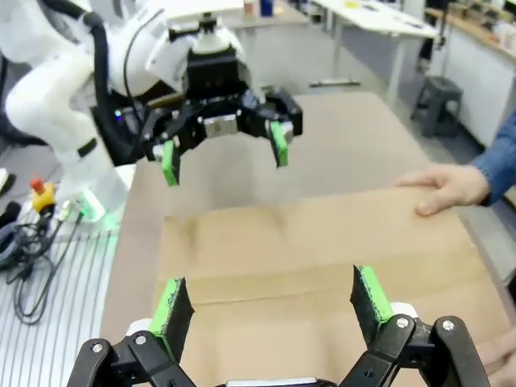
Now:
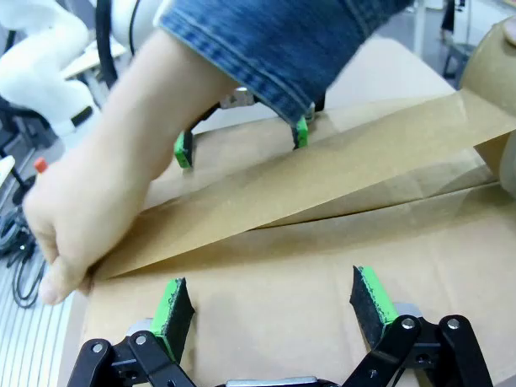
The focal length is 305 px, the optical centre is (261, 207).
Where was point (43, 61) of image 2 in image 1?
[54, 95]
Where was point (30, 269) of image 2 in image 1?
[30, 286]
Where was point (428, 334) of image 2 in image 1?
on the gripper
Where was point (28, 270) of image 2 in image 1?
[28, 287]
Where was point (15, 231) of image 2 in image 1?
[14, 248]
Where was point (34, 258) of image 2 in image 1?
[34, 276]
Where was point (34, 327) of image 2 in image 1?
[40, 344]
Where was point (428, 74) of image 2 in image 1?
[402, 133]
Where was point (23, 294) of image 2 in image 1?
[25, 311]
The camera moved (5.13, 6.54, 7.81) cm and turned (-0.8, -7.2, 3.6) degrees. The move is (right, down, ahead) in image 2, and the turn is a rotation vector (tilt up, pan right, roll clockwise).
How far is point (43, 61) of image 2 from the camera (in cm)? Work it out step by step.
Match in image 1: (54, 95)
Lens distortion: too large to triangulate
Depth ≈ 36.8 cm
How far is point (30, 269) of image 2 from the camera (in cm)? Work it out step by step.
Match in image 1: (30, 286)
Lens distortion: too large to triangulate
Depth ≈ 47.5 cm
